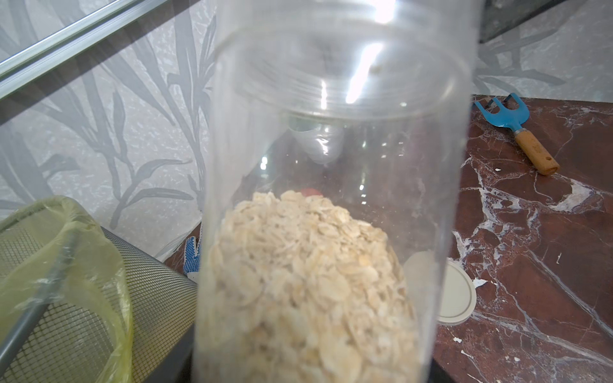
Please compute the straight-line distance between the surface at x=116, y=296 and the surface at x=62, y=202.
0.118 metres.
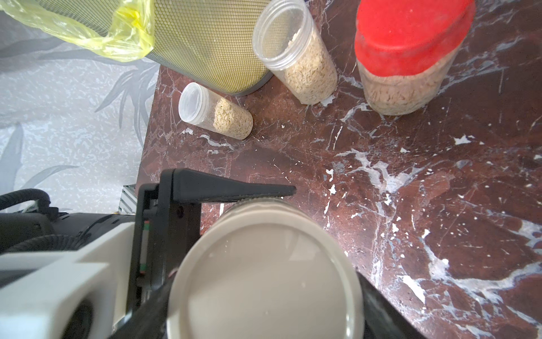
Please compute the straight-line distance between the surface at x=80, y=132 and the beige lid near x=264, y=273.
0.722 metres.
